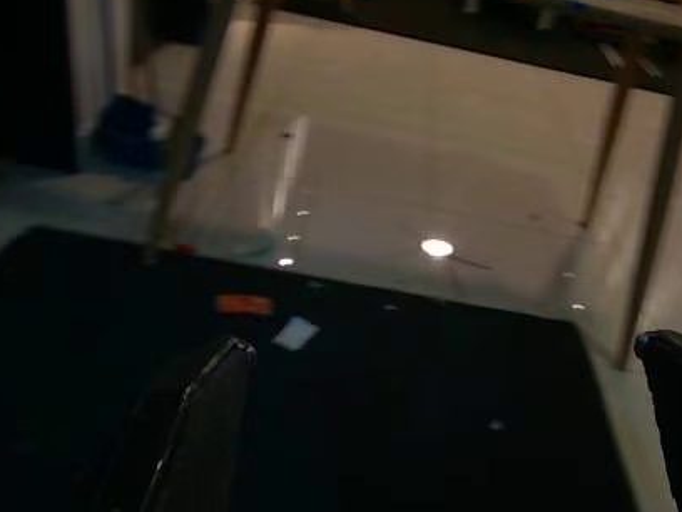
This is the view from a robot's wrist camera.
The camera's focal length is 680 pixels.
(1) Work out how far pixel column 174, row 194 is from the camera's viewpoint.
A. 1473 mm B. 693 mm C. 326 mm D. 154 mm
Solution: A.
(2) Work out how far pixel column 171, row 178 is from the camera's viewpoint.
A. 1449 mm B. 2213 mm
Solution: A.
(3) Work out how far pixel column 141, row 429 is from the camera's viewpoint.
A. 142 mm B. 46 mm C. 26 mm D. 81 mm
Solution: D.
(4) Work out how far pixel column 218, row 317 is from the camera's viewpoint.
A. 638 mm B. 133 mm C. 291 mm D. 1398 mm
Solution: D.
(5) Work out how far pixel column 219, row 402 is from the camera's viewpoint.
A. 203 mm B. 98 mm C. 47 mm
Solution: B.
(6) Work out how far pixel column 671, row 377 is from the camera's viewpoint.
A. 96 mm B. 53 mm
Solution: A.
